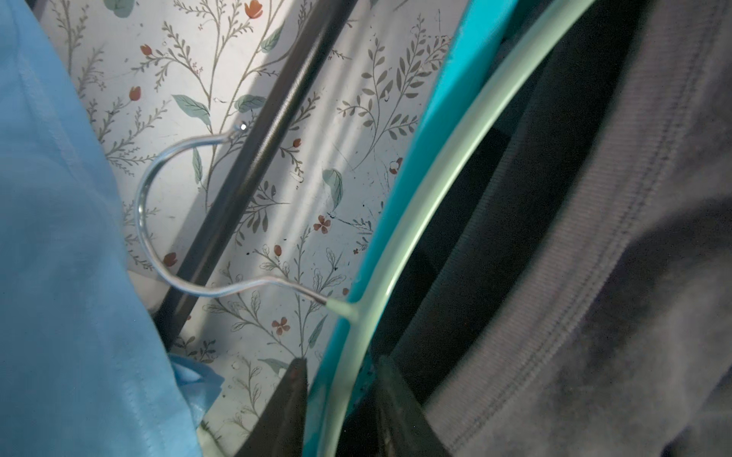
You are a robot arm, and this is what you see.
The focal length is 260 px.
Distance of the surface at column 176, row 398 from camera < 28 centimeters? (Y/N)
Y.

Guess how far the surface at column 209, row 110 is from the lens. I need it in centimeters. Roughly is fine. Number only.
17

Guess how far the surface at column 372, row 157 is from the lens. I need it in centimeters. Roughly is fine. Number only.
18

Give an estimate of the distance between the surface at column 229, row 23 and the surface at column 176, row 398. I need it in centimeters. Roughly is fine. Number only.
22

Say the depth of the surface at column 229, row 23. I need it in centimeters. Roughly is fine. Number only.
16

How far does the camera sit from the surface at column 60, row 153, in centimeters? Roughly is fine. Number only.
15

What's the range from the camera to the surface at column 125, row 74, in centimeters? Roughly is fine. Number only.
17

